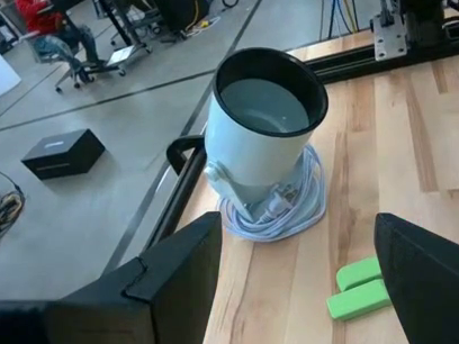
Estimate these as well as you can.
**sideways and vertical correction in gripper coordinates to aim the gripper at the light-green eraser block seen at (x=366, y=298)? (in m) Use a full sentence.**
To line the gripper up with the light-green eraser block seen at (x=366, y=298) in its own frame, it should move 0.079 m to the right and 0.168 m down.

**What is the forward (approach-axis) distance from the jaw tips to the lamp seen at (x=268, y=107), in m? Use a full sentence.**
Projected onto the approach axis, the distance from the fingertips to the lamp seen at (x=268, y=107) comes to 0.319 m.

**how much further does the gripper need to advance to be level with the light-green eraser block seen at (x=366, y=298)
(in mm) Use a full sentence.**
The forward distance from the fingertips along the tool axis to the light-green eraser block seen at (x=366, y=298) is 166 mm.

